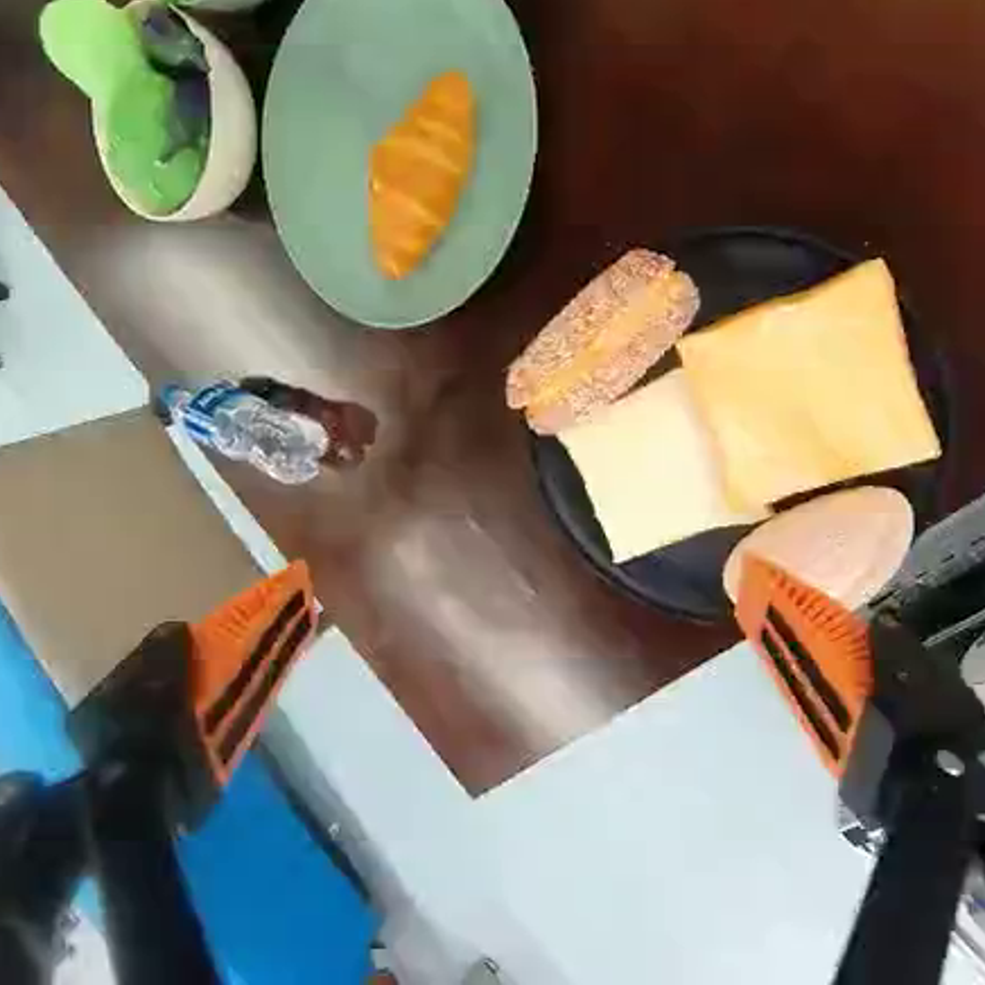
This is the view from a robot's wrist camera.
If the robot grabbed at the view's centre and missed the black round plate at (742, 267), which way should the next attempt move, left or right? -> Right.
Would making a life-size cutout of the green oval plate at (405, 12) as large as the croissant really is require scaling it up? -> No.
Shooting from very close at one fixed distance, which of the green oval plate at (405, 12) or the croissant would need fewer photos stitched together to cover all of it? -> The croissant.
